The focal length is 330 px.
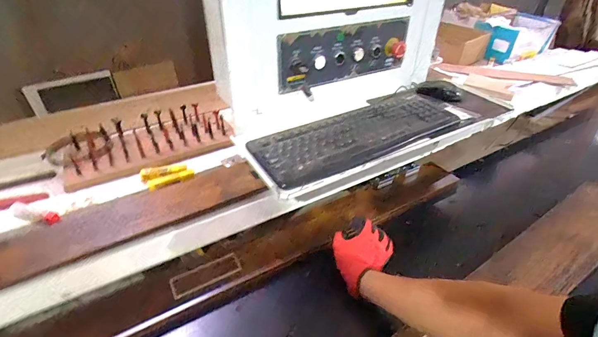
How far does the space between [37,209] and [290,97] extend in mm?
544

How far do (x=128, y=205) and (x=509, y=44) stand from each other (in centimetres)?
149.5

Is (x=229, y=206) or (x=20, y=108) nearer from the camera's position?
(x=229, y=206)

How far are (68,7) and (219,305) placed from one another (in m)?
2.082

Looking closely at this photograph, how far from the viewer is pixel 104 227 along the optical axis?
0.582 metres

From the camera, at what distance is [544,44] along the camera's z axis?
1.304 meters

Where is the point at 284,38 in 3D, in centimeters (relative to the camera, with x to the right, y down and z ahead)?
(-3.0, -26.3, 66.2)

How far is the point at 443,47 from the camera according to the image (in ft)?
3.863

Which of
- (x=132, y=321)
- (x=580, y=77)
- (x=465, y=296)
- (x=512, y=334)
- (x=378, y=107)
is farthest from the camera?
(x=580, y=77)

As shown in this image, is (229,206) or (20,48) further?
(20,48)

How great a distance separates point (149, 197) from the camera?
0.625 meters

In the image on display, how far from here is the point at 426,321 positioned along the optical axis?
17.06 inches

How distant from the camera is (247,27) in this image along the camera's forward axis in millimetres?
629

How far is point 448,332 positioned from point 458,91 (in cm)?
61.9

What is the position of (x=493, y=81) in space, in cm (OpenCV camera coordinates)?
(67.2, -30.0, 113.1)

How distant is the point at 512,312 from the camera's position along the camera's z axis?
357mm

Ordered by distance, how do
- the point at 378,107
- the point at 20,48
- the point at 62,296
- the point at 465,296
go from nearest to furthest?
the point at 465,296 → the point at 62,296 → the point at 378,107 → the point at 20,48

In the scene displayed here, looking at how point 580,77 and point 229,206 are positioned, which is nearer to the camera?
point 229,206

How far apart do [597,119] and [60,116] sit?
5.889ft

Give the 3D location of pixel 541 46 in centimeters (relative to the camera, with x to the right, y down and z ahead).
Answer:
(96.5, -48.6, 130.2)

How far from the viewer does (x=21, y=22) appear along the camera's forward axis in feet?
5.998

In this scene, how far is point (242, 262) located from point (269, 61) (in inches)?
16.36

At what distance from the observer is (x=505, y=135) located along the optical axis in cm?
155.1
